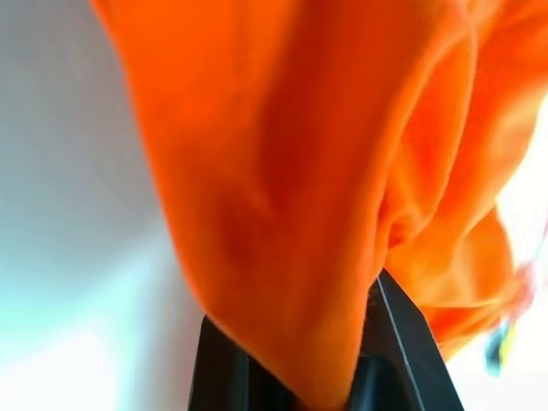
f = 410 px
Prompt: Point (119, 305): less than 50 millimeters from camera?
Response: No

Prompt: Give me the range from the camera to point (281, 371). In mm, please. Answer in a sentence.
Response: Point (281, 371) sits 62 millimeters from the camera.

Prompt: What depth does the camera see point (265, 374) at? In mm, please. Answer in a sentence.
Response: Point (265, 374) lies at roughly 61 millimeters from the camera.

